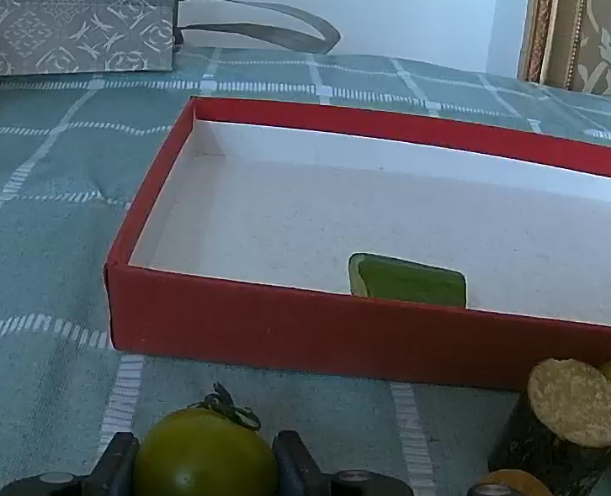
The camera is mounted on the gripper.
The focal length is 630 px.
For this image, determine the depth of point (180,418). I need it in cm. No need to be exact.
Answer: Approximately 13 centimeters.
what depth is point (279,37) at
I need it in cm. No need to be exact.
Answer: The camera is 63 centimeters from point (279,37).
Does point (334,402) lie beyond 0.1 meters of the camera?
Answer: yep
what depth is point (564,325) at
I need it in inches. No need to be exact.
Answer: 8 inches from the camera.
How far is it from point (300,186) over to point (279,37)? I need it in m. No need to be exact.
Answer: About 0.35 meters, straight-line.
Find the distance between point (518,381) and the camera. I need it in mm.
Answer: Approximately 207 millimeters.
